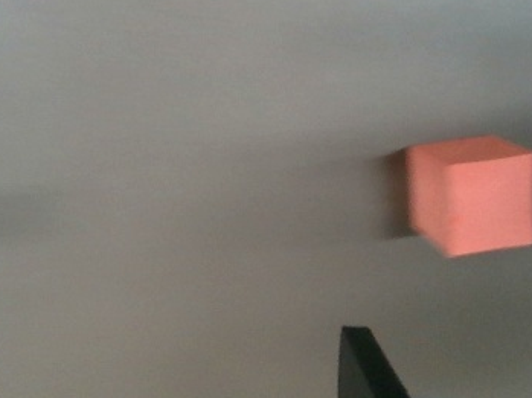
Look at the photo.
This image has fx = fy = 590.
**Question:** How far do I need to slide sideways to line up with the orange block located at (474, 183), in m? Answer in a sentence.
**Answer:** The horizontal offset in the image from the tool tip to the orange block located at (474, 183) is 0.178 m right.

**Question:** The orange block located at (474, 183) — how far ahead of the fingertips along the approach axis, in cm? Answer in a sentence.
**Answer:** Along the tool axis, the orange block located at (474, 183) sits beyond the tool tip by 20.1 cm.

